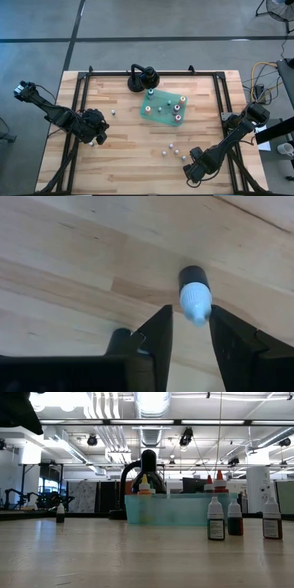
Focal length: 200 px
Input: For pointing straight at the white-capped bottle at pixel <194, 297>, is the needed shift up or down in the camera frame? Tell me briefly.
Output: Up from the camera's view.
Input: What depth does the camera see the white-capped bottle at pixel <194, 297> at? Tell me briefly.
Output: I'd say 10.2 cm.
